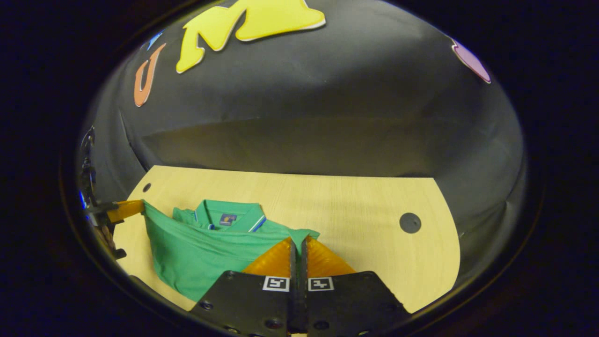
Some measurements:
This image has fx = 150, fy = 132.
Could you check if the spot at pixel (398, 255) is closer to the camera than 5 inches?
no
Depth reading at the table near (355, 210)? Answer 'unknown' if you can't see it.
10.7 inches from the camera.
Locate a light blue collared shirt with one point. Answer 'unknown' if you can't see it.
unknown
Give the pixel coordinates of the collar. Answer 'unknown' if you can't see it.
(229, 216)
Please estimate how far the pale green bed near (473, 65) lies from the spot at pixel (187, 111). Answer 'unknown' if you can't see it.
unknown
